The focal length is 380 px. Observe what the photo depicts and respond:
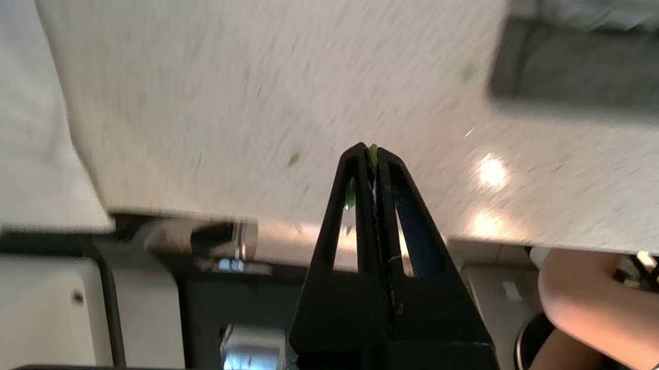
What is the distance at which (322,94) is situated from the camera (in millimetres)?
240

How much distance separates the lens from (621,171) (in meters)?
0.244

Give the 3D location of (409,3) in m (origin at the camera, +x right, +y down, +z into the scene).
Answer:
(0.045, -0.102, 0.212)

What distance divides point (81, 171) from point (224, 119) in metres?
0.125

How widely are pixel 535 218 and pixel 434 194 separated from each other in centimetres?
7.2

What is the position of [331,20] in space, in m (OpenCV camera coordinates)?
(0.001, -0.095, 0.219)

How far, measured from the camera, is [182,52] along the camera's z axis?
0.235 metres

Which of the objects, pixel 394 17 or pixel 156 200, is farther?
pixel 156 200

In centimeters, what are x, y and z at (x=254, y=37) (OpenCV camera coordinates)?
(-4.5, -8.8, 22.7)

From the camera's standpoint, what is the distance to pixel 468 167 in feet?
0.822

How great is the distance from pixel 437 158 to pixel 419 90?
0.152ft

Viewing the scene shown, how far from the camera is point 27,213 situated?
30.7cm

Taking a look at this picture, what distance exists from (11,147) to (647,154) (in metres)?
0.435

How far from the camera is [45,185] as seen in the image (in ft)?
0.974

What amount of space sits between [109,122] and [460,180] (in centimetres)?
24.1

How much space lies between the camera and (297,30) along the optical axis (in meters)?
0.223

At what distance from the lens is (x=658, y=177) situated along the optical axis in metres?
0.244

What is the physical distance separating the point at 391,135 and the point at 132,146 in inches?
7.11

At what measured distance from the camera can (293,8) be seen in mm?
217
